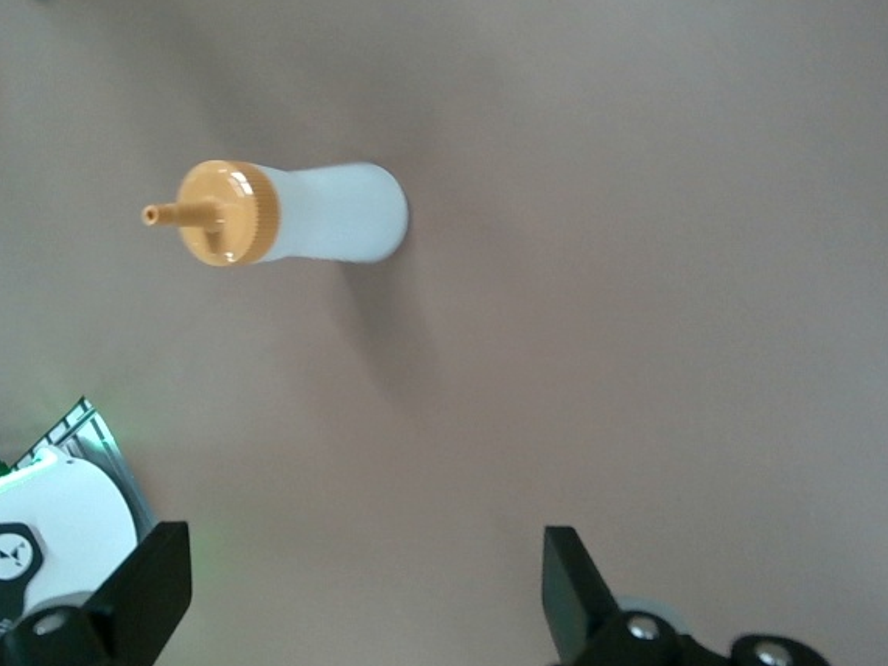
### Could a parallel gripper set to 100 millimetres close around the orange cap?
Yes.

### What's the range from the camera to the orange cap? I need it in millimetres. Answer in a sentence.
It's roughly 294 millimetres from the lens.

